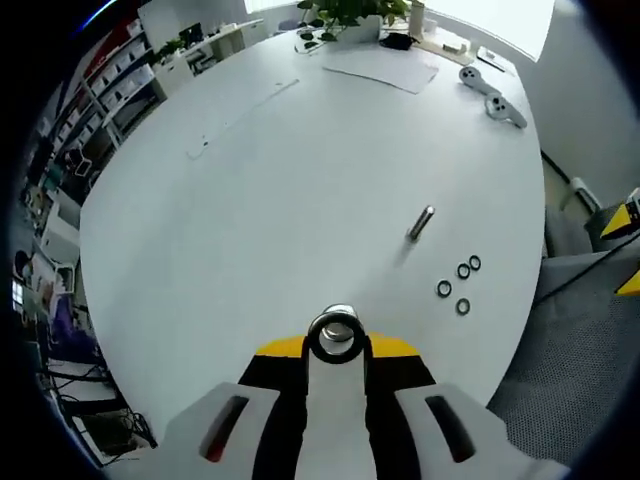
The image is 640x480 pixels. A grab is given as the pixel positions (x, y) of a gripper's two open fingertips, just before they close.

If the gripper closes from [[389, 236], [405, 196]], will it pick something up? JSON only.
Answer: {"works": false, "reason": "misses"}

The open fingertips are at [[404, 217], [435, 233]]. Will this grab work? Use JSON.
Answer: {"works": true}

